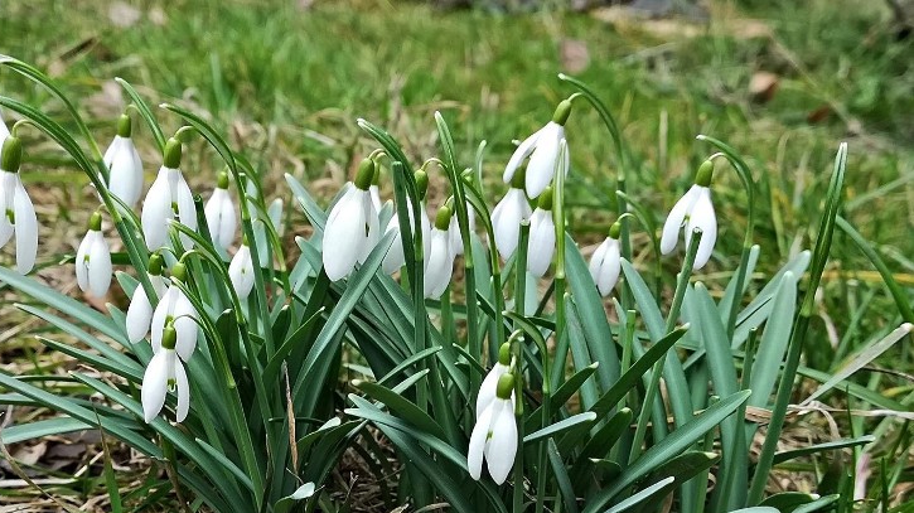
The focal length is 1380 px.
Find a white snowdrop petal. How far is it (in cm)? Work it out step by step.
Position in the image: (24, 230)
Edges: (17, 175), (27, 272)
Apparent size = sqrt((27 - 17)**2 + (272 - 175)**2) = 98 px
True size ~ 2.7 cm
Depth = focal length * true size / apparent size = 1380 * 2.7 / 98 = 38.0 cm
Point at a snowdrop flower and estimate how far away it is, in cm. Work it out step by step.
Position in the image: (5, 213)
Edges: (9, 136), (15, 267)
Apparent size = sqrt((15 - 9)**2 + (267 - 136)**2) = 131 px
True size ~ 3.5 cm
Depth = focal length * true size / apparent size = 1380 * 3.5 / 131 = 36.9 cm
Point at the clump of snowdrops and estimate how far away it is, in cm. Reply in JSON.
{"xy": [421, 356], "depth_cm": 39.6}
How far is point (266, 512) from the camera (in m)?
0.405
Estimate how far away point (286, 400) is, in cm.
41.6
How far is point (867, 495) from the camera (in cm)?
48.1
